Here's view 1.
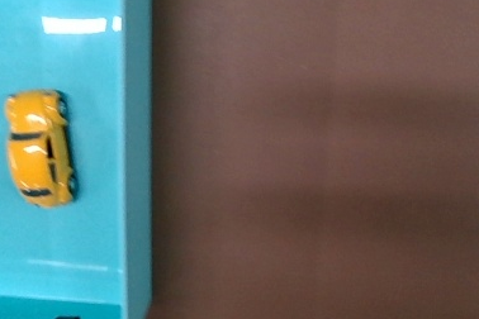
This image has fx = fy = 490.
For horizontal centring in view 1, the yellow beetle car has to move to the right.
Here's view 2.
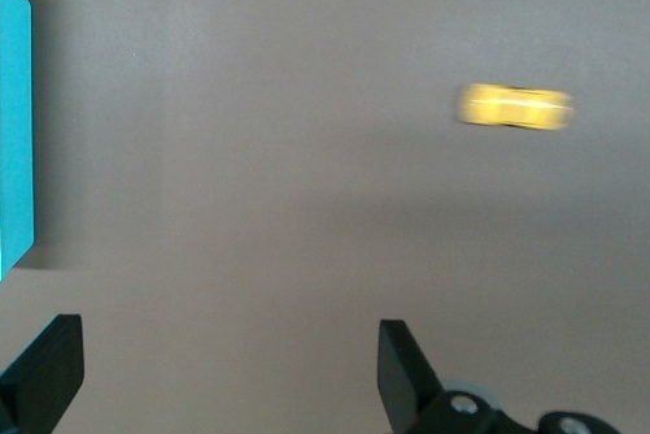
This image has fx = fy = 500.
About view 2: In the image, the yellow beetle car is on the right.
